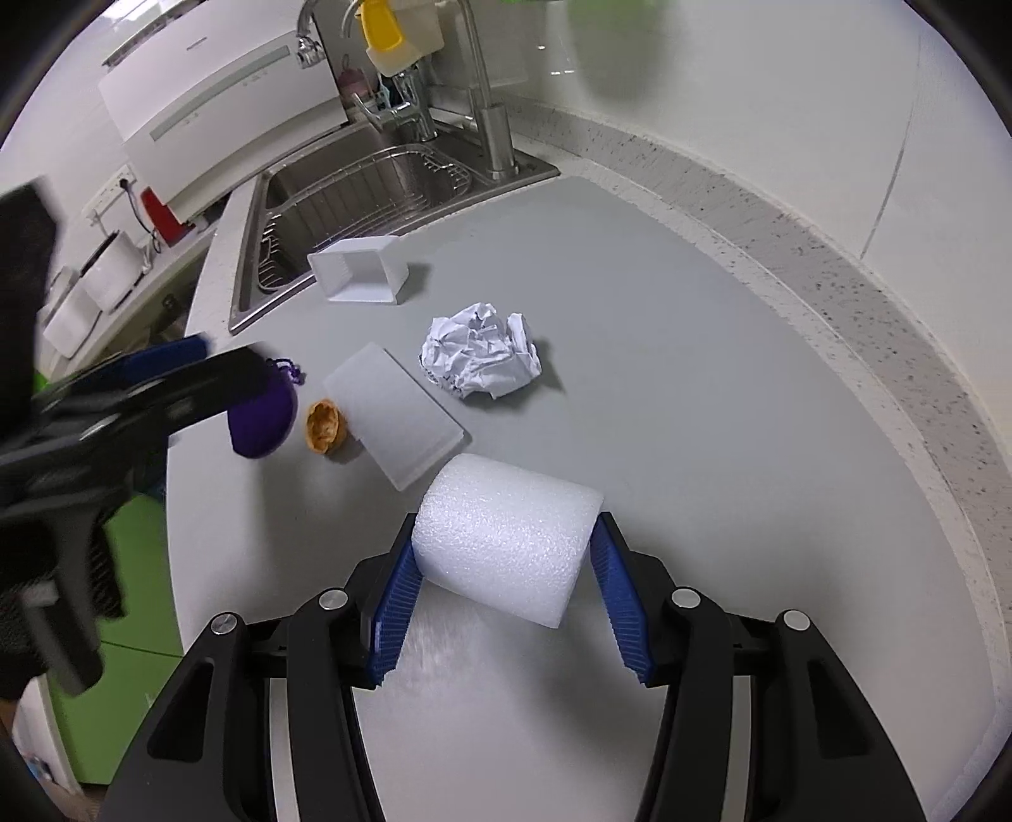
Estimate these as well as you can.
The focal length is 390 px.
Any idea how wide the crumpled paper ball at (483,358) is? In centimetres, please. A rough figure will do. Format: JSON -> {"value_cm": 6}
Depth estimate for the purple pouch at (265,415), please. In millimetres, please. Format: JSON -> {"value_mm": 247}
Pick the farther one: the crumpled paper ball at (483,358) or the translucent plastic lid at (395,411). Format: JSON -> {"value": "translucent plastic lid"}
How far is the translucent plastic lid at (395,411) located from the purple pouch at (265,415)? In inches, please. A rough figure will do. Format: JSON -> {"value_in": 4}
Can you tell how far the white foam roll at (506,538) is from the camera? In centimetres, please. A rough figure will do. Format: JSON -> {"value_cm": 10}
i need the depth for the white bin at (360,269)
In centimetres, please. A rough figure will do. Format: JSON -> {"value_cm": 28}
